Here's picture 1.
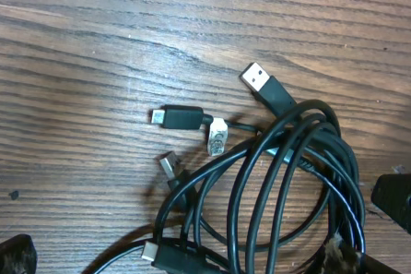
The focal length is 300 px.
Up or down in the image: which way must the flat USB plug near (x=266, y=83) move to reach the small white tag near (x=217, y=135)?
down
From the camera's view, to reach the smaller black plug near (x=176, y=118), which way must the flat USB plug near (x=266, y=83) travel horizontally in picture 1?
left
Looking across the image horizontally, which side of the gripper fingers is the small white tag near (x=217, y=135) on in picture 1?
right
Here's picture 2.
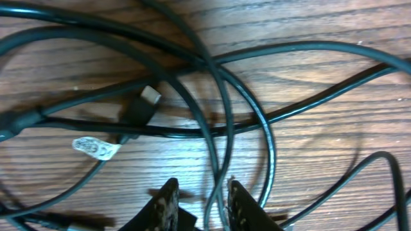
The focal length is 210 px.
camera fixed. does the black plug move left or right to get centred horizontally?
right
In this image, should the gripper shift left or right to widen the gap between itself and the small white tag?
right
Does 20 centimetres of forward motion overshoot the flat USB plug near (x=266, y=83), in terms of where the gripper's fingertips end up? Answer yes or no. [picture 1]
yes
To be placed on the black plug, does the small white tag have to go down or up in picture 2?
up
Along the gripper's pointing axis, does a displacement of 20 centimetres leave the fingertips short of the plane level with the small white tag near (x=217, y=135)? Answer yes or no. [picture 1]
no
